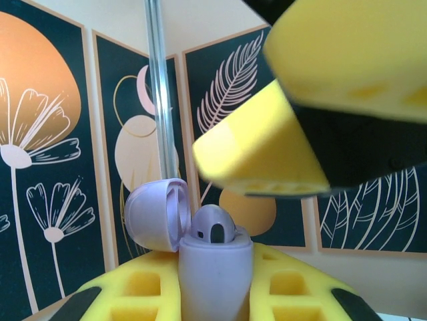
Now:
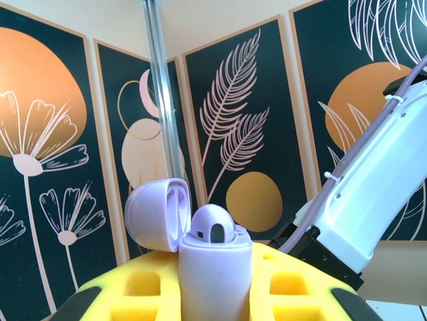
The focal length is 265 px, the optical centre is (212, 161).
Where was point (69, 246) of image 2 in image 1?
[55, 243]
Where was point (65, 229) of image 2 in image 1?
[52, 225]
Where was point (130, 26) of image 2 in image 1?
[130, 20]
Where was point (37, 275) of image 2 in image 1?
[19, 273]
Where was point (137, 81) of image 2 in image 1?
[135, 77]
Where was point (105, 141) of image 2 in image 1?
[99, 136]
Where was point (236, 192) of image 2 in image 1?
[230, 195]
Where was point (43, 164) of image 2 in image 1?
[32, 157]
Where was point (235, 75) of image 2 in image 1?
[235, 77]
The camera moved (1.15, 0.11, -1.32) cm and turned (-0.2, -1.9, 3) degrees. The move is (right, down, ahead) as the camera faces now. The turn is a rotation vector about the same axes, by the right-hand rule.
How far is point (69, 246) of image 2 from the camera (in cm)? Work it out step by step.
Match in image 1: (55, 243)
Lens distortion: small
With the camera's turn undone = (55, 243) rotated by (0.2, 1.9, -3) degrees = (71, 248)
Shift in x = 71 - 69 = 2 px, too small to triangulate
Depth by eye: about 56.5 cm
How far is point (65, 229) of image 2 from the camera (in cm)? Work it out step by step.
Match in image 1: (52, 225)
Lens distortion: small
With the camera's turn undone = (52, 225) rotated by (0.2, 1.9, -3) degrees = (67, 231)
Shift in x = 67 - 65 = 2 px, too small to triangulate
Depth by eye: about 56.3 cm
